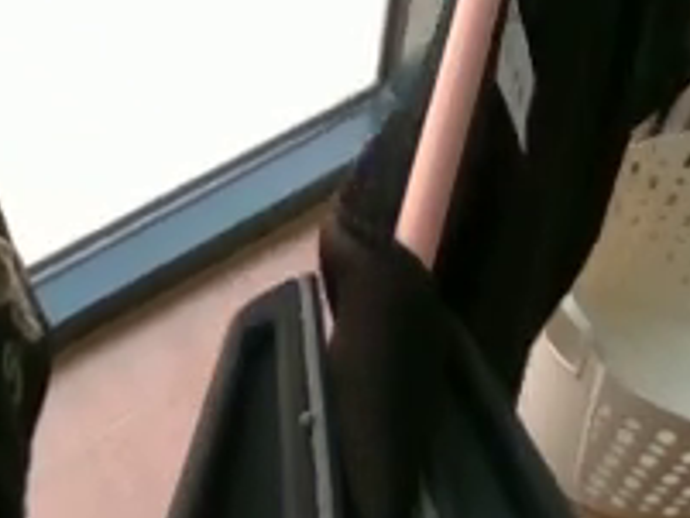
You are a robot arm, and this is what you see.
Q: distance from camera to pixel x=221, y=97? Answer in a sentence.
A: It's about 1.50m away.
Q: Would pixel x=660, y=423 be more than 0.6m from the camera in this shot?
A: Yes
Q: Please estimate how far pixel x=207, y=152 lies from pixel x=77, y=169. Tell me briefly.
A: Approximately 0.19m.
